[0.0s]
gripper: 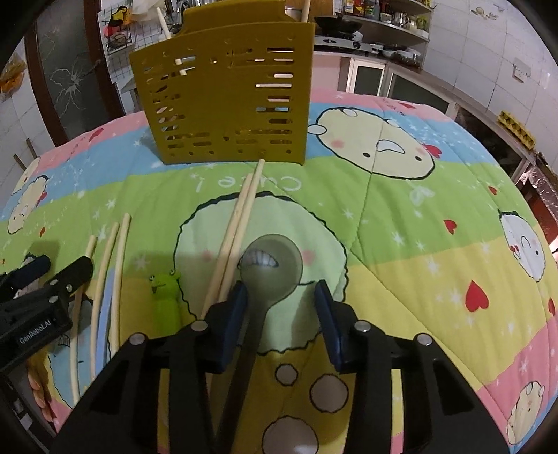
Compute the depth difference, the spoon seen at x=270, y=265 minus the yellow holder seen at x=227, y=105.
-2.4 cm
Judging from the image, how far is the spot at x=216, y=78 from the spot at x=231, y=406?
21.5 cm
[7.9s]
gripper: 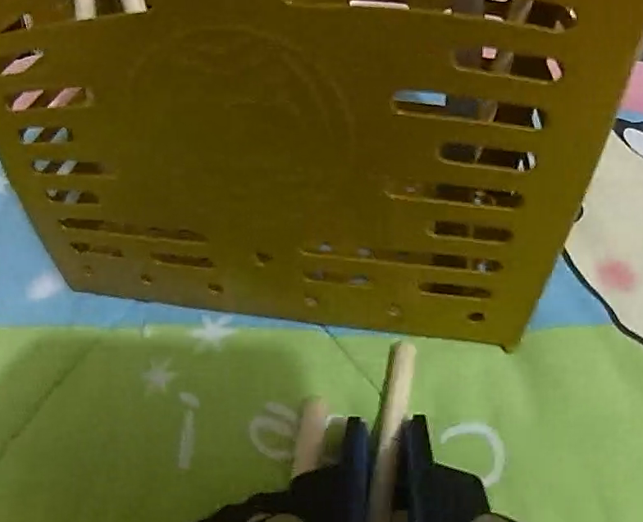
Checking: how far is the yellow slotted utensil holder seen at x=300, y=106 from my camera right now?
9.5 cm
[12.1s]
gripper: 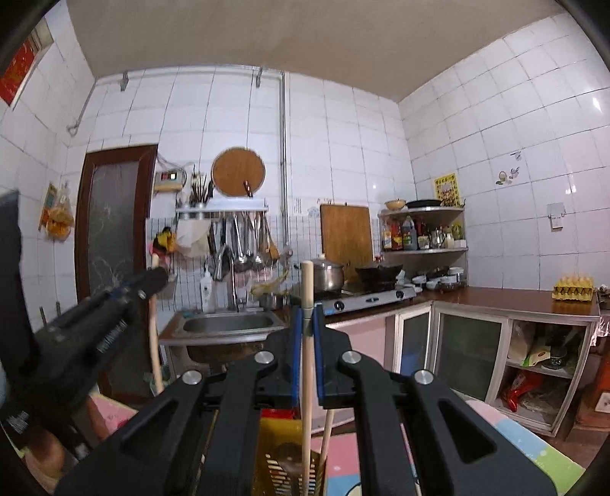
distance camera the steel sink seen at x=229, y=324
106.6 cm
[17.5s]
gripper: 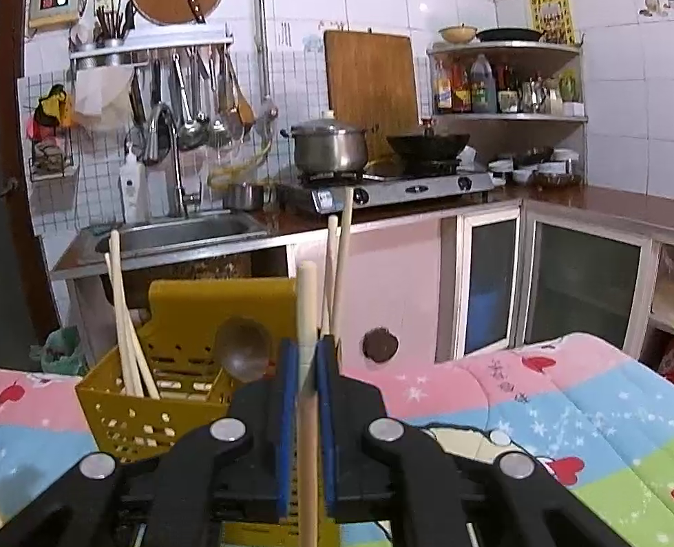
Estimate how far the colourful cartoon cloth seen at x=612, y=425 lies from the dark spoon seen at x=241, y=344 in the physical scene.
31.5 cm
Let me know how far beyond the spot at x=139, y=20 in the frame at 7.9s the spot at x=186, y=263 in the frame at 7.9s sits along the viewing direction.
5.3 cm
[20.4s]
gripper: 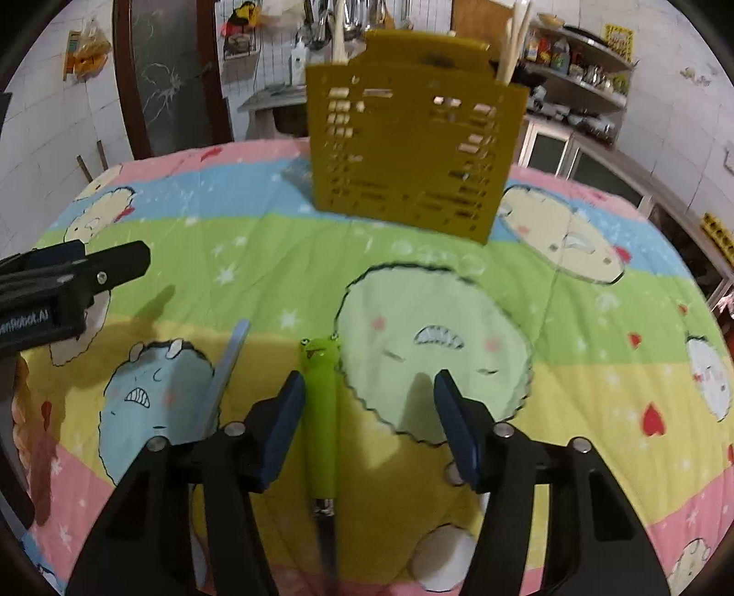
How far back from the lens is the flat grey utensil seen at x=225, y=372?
12.8 cm
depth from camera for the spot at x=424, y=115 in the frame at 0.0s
27.5 cm
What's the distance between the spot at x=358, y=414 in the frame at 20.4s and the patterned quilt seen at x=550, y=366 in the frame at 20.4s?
11.3 cm
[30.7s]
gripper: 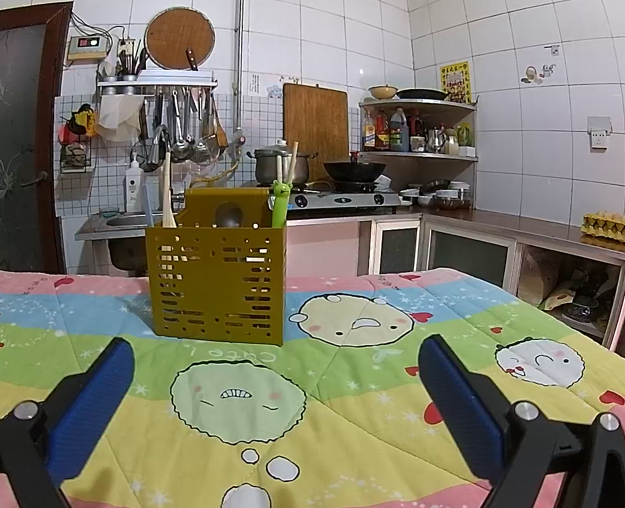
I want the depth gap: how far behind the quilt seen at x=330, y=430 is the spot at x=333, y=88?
171.1 cm
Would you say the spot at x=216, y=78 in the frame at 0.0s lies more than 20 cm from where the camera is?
no
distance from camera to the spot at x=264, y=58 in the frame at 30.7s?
168.8 cm
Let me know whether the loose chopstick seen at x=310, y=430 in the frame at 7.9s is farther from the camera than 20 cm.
no
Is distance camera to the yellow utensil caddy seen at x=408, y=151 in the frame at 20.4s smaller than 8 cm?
no
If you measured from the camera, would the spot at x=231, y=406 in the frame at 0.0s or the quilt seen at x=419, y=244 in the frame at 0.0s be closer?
the spot at x=231, y=406 in the frame at 0.0s
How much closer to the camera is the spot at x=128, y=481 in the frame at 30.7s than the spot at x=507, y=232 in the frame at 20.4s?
6.0 cm
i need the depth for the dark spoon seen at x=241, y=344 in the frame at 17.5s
26.2 cm
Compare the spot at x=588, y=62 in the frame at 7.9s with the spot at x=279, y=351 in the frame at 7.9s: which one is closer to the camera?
the spot at x=588, y=62 in the frame at 7.9s
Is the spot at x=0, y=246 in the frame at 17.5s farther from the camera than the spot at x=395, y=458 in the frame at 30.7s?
yes
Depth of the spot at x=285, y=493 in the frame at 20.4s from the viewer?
9.6 cm
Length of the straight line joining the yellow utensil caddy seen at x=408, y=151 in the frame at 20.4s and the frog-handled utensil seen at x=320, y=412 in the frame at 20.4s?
17.3 cm
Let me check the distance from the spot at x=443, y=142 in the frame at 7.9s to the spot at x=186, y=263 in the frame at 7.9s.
7.8 cm
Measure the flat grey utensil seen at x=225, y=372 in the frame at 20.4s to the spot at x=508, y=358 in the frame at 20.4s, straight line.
15.2 cm
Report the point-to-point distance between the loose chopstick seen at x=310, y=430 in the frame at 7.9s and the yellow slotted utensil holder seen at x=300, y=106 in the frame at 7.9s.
7.6 cm
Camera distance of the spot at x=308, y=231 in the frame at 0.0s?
14.6 cm
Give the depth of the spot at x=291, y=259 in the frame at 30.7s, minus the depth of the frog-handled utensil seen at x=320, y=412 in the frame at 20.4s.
131.0 cm
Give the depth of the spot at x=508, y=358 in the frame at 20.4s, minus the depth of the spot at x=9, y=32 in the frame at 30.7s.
-82.0 cm
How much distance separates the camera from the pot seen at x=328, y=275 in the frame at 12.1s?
125.0 cm
